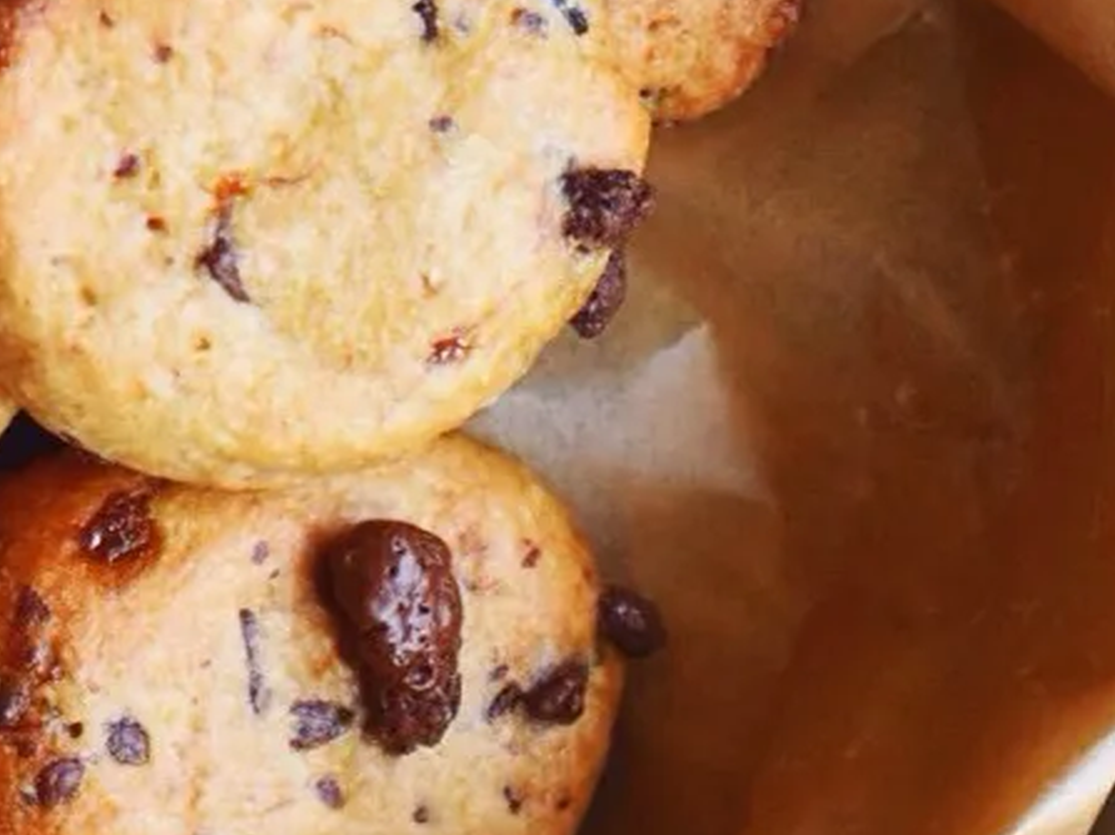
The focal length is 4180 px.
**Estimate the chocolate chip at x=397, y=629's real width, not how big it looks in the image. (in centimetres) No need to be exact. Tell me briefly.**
About 1 centimeter, judging by the image.

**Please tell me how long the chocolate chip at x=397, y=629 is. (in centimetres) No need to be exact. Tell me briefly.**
About 2 centimeters, I think.

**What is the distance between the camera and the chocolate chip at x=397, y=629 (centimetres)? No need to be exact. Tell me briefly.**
About 33 centimeters.

